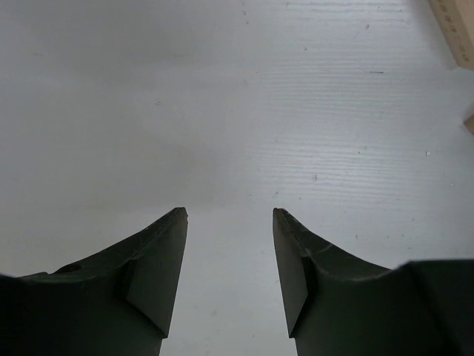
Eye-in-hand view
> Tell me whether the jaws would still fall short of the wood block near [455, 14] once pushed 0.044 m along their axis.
yes
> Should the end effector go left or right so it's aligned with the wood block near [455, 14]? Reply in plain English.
I'm going with right.
